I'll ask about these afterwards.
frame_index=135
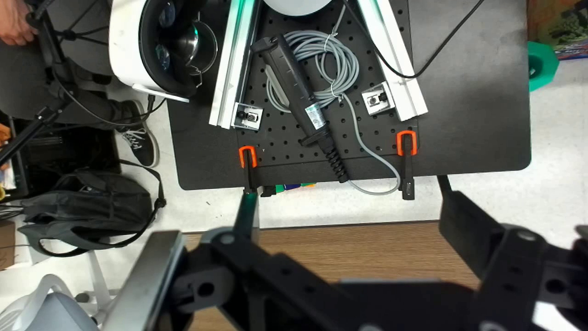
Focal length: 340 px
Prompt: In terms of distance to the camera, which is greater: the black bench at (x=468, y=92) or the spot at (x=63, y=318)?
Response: spot at (x=63, y=318)

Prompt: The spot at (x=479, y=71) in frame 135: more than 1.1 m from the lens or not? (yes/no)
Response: No.

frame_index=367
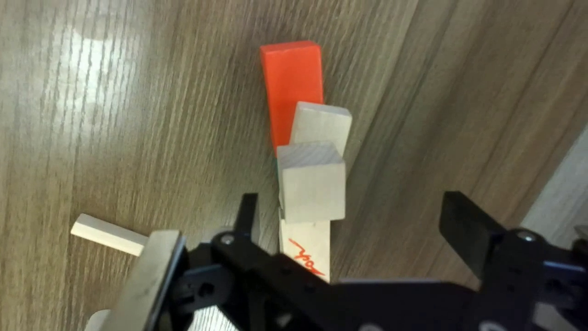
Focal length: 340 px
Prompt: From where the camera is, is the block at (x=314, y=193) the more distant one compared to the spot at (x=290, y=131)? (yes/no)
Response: No.

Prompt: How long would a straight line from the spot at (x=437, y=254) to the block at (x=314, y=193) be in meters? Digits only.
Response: 0.178

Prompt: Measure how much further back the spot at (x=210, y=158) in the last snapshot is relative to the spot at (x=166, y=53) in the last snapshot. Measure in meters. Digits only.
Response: 0.031

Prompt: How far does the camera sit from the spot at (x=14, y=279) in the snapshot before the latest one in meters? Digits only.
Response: 1.372

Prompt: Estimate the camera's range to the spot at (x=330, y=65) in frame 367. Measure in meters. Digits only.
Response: 0.204

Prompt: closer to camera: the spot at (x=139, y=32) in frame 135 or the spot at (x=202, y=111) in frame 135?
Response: spot at (x=139, y=32) in frame 135

